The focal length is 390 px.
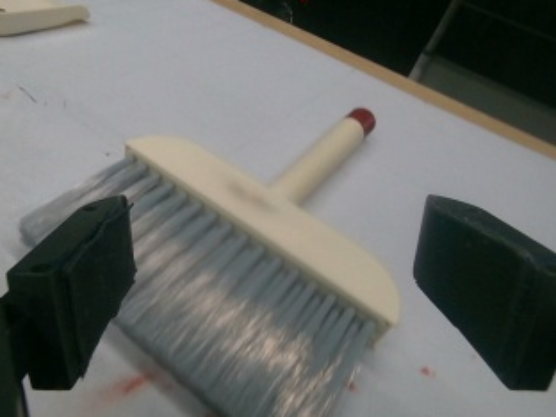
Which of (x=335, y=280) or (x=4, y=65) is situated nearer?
(x=335, y=280)

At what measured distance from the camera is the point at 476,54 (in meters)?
1.475

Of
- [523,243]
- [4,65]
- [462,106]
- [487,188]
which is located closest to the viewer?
[523,243]

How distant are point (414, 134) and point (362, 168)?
3.54 inches

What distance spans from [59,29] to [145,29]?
0.078 meters

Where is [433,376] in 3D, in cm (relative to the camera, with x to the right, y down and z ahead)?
(7.1, 7.7, 18.4)

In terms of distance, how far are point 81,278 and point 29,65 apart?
276mm

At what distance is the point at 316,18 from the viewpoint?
1.872 meters

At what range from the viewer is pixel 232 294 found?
0.163 metres

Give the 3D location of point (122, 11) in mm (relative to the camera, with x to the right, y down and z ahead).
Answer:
(-159, -200, 378)

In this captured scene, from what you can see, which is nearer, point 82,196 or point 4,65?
point 82,196

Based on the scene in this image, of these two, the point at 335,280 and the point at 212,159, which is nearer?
the point at 335,280

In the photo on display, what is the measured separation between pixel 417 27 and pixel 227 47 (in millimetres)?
1409

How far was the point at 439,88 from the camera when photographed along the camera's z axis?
160.0cm

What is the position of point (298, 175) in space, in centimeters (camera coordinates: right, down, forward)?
(1.1, -1.9, 23.1)

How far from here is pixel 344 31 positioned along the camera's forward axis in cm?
179.8

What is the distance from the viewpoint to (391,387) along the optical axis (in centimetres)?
17.3

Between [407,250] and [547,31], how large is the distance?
1.497 m

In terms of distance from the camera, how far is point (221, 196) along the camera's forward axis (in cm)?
19.0

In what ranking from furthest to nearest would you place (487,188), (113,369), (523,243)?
(487,188) → (113,369) → (523,243)

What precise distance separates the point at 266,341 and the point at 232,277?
0.102 ft

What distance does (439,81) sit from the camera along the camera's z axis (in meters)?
1.586

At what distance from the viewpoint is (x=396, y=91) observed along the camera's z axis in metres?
0.405
